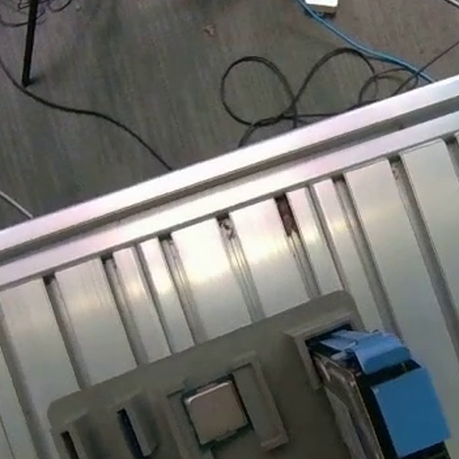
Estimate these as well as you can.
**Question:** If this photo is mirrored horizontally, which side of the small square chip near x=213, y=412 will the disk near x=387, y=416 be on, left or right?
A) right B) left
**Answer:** B

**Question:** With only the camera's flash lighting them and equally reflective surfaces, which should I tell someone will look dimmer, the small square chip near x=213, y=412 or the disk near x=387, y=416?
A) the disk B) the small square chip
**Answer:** B

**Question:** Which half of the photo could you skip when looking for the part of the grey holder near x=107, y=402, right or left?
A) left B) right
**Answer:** B

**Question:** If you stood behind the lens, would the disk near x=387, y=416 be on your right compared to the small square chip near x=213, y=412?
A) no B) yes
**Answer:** B

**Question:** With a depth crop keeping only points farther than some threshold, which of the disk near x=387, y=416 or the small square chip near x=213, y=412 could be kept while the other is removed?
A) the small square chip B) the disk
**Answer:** A

